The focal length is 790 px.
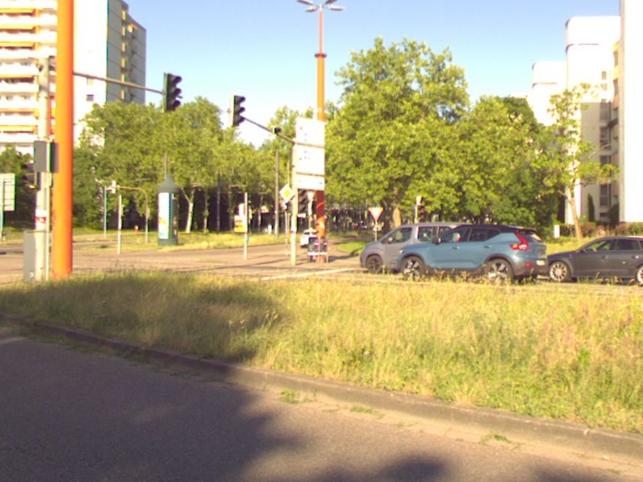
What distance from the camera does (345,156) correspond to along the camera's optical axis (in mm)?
58544

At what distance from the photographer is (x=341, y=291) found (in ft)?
36.4

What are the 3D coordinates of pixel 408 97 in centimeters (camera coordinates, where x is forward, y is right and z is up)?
(6242, 699, 1108)

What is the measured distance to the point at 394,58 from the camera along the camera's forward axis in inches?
2449

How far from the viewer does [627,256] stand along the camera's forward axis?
874 inches

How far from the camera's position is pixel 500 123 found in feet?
200

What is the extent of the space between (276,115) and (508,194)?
102 feet

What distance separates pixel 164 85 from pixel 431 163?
117ft

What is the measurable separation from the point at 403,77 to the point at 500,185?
11.1 meters

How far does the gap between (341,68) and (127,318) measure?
5480 centimetres

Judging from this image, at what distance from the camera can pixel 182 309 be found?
10.1m

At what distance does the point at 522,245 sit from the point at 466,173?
40.0 m

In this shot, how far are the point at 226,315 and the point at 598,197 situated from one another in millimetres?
72328

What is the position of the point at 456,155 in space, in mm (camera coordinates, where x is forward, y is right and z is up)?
(59970, 10392, 6324)

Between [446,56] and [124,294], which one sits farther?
[446,56]

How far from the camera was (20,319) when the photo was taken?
1101cm

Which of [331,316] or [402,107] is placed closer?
[331,316]

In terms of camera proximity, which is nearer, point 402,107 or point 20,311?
point 20,311

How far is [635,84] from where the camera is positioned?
2206 inches

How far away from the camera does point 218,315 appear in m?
9.74

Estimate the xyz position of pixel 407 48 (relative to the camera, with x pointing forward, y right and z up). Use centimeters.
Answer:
(6083, 676, 1451)

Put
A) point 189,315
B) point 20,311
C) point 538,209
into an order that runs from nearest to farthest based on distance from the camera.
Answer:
point 189,315, point 20,311, point 538,209

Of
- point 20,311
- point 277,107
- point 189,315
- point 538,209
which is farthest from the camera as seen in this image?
point 277,107
